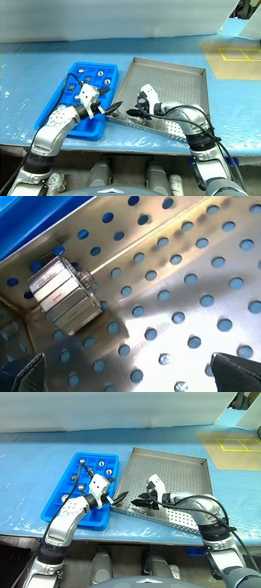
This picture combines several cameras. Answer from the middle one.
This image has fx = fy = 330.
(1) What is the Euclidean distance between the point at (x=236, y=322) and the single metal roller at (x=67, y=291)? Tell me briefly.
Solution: roughly 3.2 inches
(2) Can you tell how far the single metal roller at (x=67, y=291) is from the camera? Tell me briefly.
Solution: Approximately 6.6 inches.
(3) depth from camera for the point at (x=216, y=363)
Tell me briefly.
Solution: Looks like 4.0 inches.
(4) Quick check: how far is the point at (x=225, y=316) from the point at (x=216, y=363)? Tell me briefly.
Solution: Estimated: 2.5 inches.
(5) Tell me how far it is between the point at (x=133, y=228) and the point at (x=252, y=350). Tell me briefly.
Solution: Straight line: 3.7 inches.
